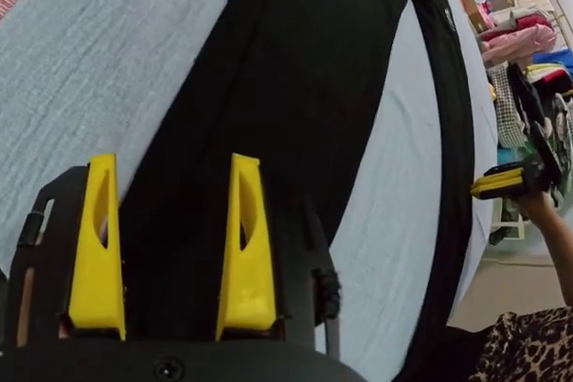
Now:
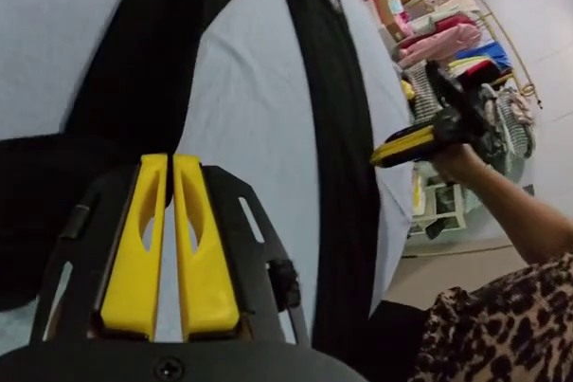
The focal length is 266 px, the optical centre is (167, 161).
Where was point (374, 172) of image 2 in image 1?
[471, 201]
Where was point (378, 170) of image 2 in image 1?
[474, 199]
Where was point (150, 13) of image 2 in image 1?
[347, 67]
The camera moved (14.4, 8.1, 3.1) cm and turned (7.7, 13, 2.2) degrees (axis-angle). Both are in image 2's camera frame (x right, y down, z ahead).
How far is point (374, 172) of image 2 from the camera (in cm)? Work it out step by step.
Match in image 1: (471, 201)
Lens distortion: too large to triangulate
Depth by eye ≈ 36.8 cm
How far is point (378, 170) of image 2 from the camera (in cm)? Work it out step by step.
Match in image 1: (474, 199)
Lens distortion: too large to triangulate
Depth by eye ≈ 38.2 cm
